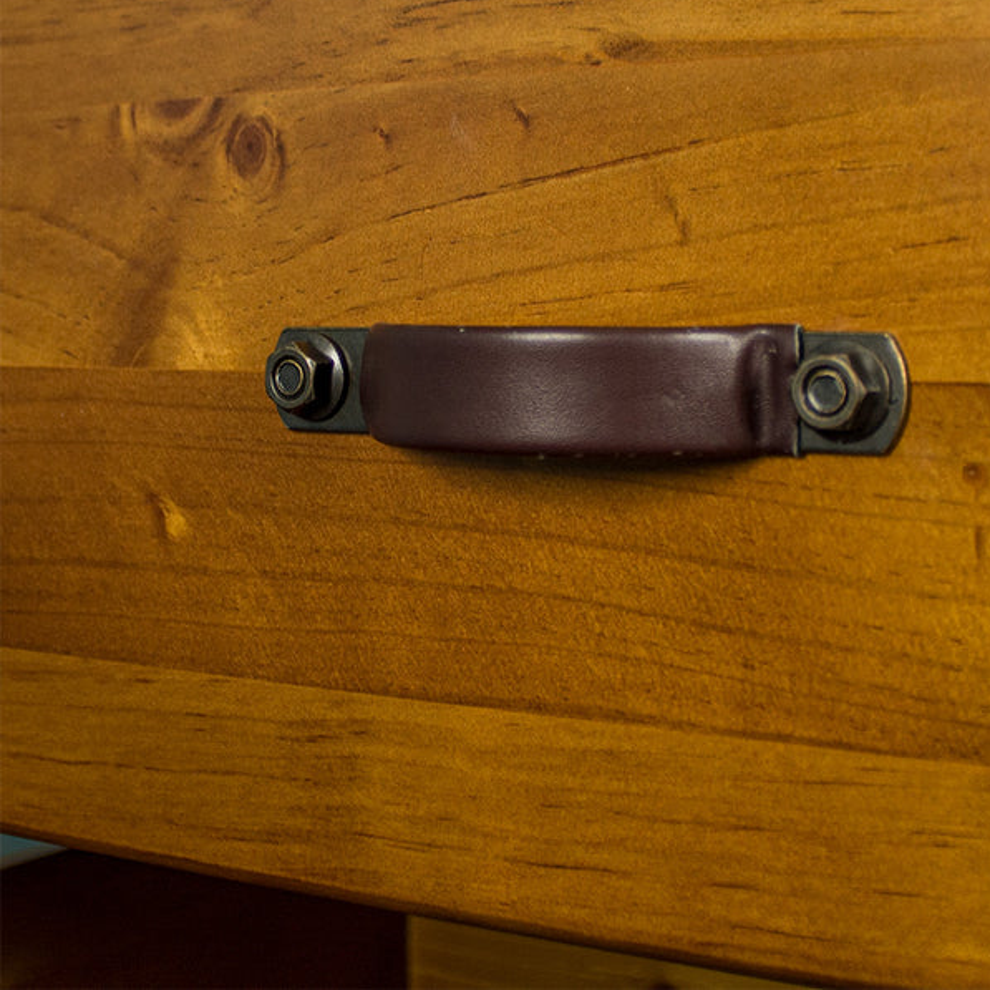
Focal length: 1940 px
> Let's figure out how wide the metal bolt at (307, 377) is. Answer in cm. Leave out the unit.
1.7
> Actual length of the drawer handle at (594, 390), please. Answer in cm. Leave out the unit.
12.6
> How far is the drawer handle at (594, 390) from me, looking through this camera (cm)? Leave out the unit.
38.0
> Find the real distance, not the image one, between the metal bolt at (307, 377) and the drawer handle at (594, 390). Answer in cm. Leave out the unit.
6.9
